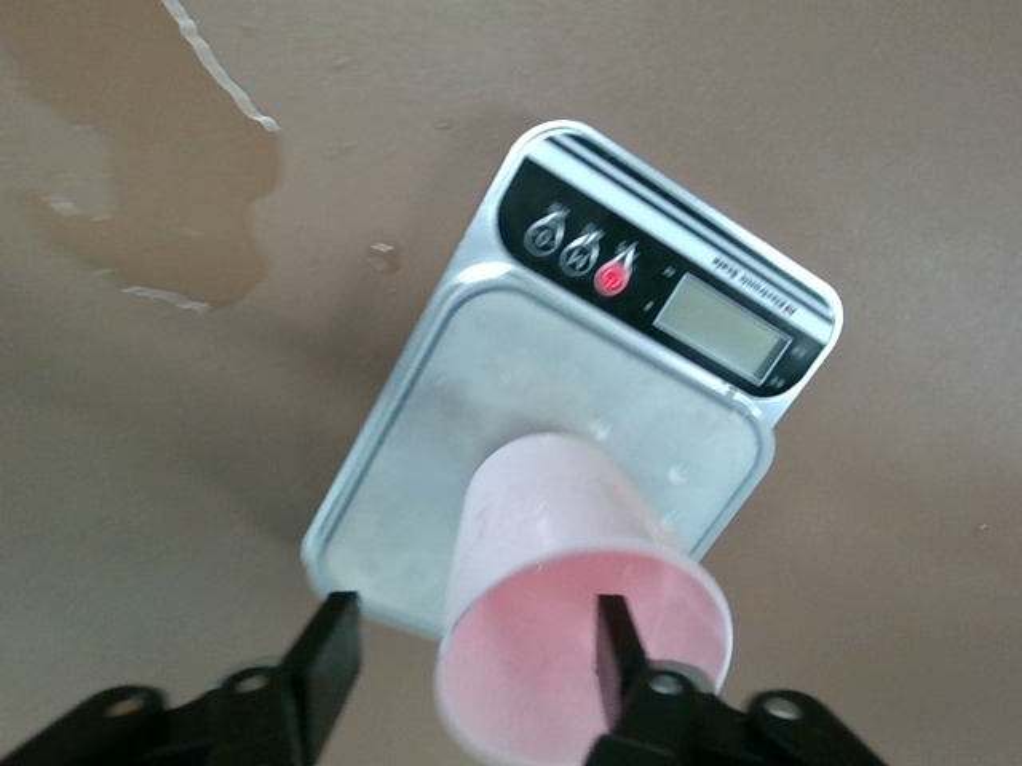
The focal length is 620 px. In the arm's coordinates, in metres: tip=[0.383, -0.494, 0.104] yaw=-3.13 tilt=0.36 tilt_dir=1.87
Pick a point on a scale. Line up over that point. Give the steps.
Scale: pixel (604, 310)
Spot straight below the gripper: (470, 529)
Error right in the picture ≈ 0.054 m
Error up in the picture ≈ 0.056 m
Picture right, in the arm's axes = (cos(yaw), sin(yaw)) = (cos(-3.13), sin(-3.13)) = (-1.000, -0.012)
Picture up, in the arm's axes = (-sin(yaw), cos(yaw)) = (0.012, -1.000)
Move = error right × picture right + error up × picture up = 0.054 × (-1.000, -0.012) + 0.056 × (0.012, -1.000) = (-0.053, -0.057) m
New position = tip + move = (0.383, -0.494) + (-0.053, -0.057) = (0.330, -0.551) m
Length of the move = √((-0.053)² + (-0.057)²) = 0.078 m
Lined up to begin with (within 0.02 m)? 0.078 ≥ 0.02, so no
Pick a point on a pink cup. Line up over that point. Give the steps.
Pink cup: pixel (559, 533)
Spot straight below the gripper: (470, 529)
Error right in the picture ≈ 0.022 m
Error up in the picture ≈ 0.023 m
Picture right, in the arm's axes = (cos(yaw), sin(yaw)) = (cos(-3.13), sin(-3.13)) = (-1.000, -0.012)
Picture up, in the arm's axes = (-sin(yaw), cos(yaw)) = (0.012, -1.000)
Move = error right × picture right + error up × picture up = 0.022 × (-1.000, -0.012) + 0.023 × (0.012, -1.000) = (-0.022, -0.023) m
New position = tip + move = (0.383, -0.494) + (-0.022, -0.023) = (0.361, -0.517) m
Length of the move = √((-0.022)² + (-0.023)²) = 0.032 m
Lined up to begin with (within 0.02 m)? 0.032 ≥ 0.02, so no
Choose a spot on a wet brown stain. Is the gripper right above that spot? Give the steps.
Wet brown stain: pixel (112, 64)
Spot straight below the gripper: (470, 529)
Error right in the picture ≈ -0.107 m
Error up in the picture ≈ 0.140 m
Picture right, in the arm's axes = (cos(yaw), sin(yaw)) = (cos(-3.13), sin(-3.13)) = (-1.000, -0.012)
Picture up, in the arm's axes = (-sin(yaw), cos(yaw)) = (0.012, -1.000)
Move = error right × picture right + error up × picture up = -0.107 × (-1.000, -0.012) + 0.140 × (0.012, -1.000) = (0.109, -0.139) m
New position = tip + move = (0.383, -0.494) + (0.109, -0.139) = (0.492, -0.633) m
Length of the move = √(0.109² + (-0.139)²) = 0.177 m
Lined up (within 0.02 m)? 0.177 ≥ 0.02, so no
